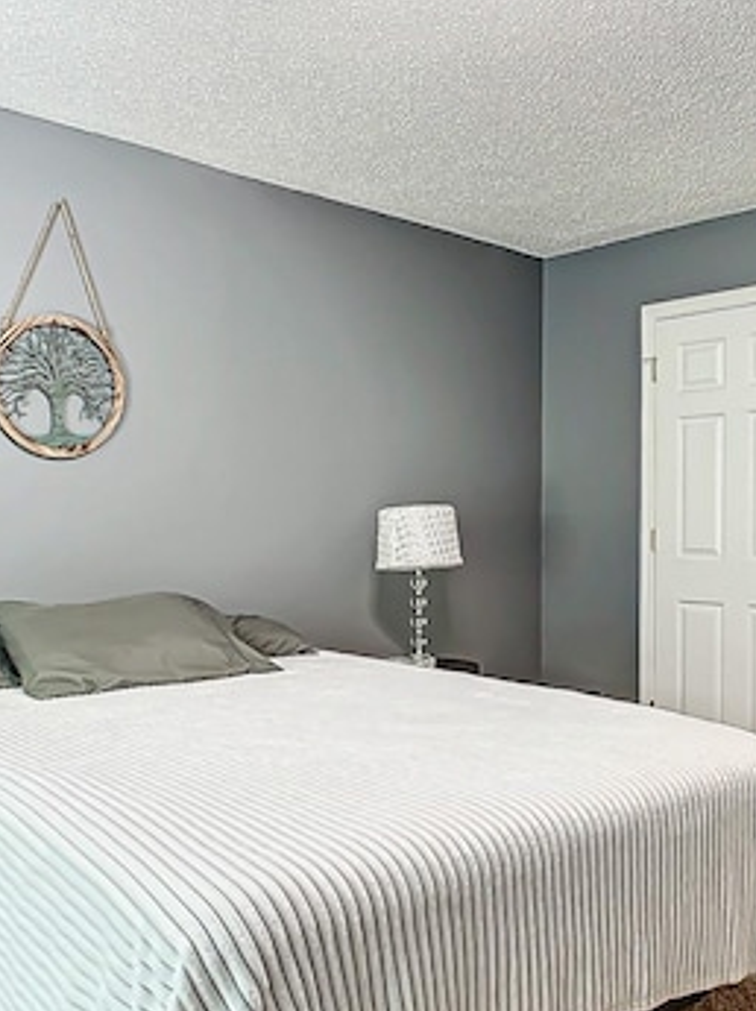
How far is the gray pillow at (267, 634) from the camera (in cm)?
353.9
